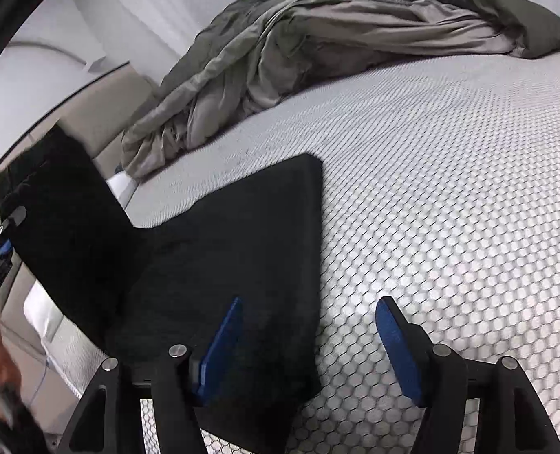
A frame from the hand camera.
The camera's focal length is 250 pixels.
Q1. depth from camera for the spot at (203, 361)
Answer in a sentence.
A1. Seen from the camera, the spot at (203, 361) lies at a depth of 6.9 cm.

Q2. Where along the depth axis is the spot at (192, 79), counting from the camera? Answer in a sentence.
A2. The spot at (192, 79) appears at a camera distance of 56.9 cm.

Q3. From where the camera stands, is the spot at (430, 51) or the spot at (432, 372) closer? Answer in a sentence.
A3. Of the spot at (430, 51) and the spot at (432, 372), the shallower in depth is the spot at (432, 372).

Q4. What's the camera's distance to the spot at (427, 373)? Answer in a sentence.
A4. The camera sees the spot at (427, 373) at a depth of 5.7 cm.

Q5. Estimate the camera's range to the spot at (420, 366). Answer in a sentence.
A5. The camera sees the spot at (420, 366) at a depth of 5.9 cm.

Q6. distance camera the spot at (290, 73)
Answer in a sentence.
A6. The estimated depth of the spot at (290, 73) from the camera is 62.2 cm.

Q7. Now find how far the spot at (203, 361) is from the spot at (290, 73). Answer in a sentence.
A7. The 3D distance between the spot at (290, 73) and the spot at (203, 361) comes to 73.3 cm.

Q8. Length of the straight line joining the spot at (430, 51) and the spot at (432, 372)? Answer in a sentence.
A8. The Euclidean distance from the spot at (430, 51) to the spot at (432, 372) measures 67.3 cm.

